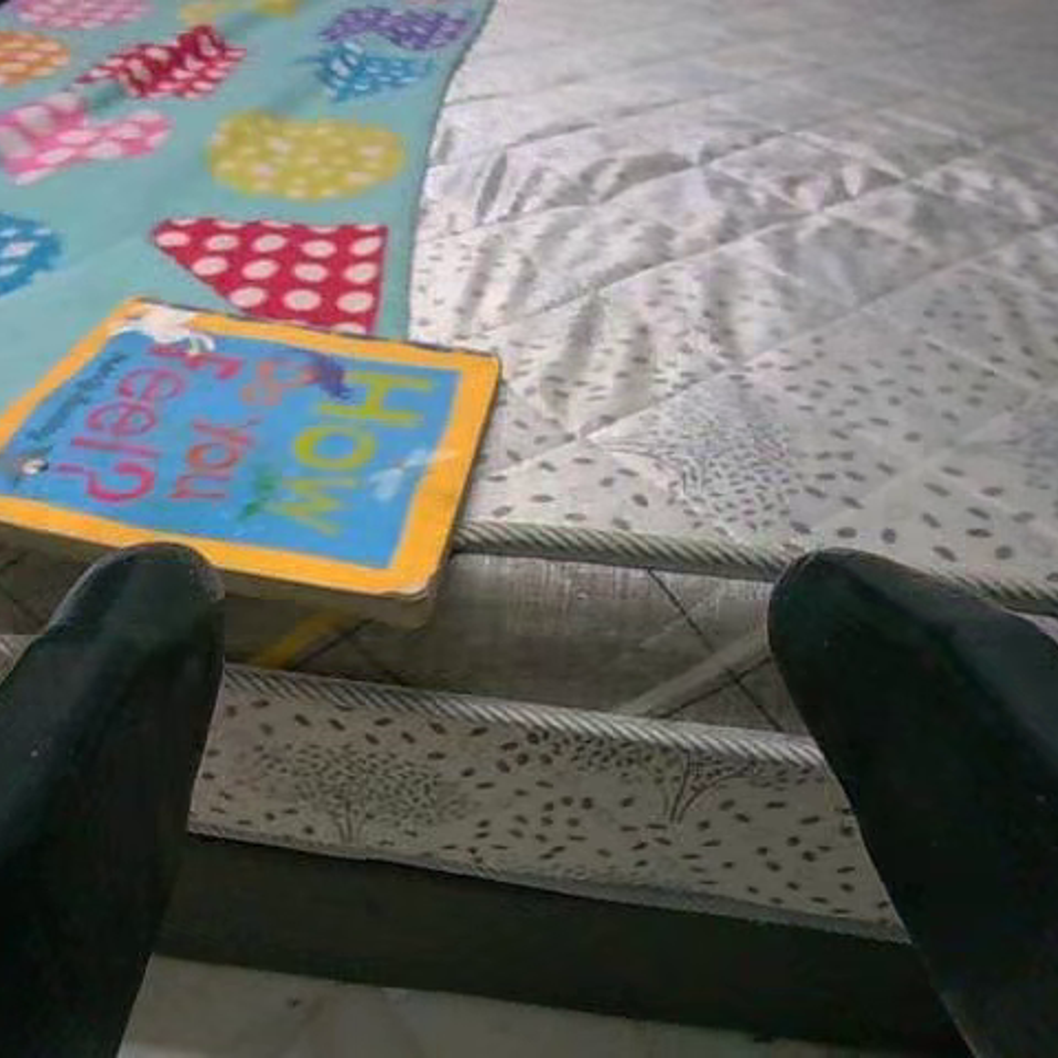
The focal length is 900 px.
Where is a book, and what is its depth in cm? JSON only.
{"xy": [296, 452], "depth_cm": 35.1}
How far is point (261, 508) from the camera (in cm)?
32.6
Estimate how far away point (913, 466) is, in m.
0.371
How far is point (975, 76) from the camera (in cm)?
78.5
